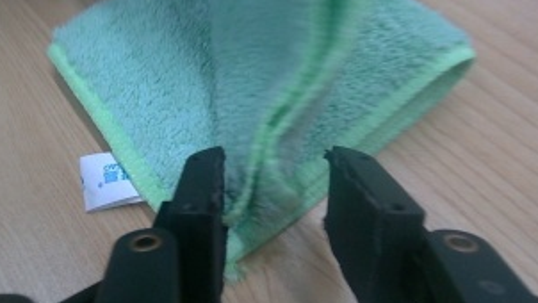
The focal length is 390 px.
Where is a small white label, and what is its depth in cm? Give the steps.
Position in the image: (105, 184)
Endpoints: (82, 184), (126, 176)
Size in pixels = sqrt((126 - 82)^2 + (184 - 176)^2) = 45 px
Physical size ≈ 1.7 cm
Depth = focal length * physical size / size in pixels = 390 * 1.7 / 45 = 14.7 cm
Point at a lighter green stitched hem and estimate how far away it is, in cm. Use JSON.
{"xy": [145, 182], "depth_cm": 13.7}
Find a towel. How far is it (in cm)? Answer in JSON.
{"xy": [264, 54], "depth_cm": 12.0}
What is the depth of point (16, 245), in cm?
13.7
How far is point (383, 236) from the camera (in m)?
0.071
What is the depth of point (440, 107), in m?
0.143
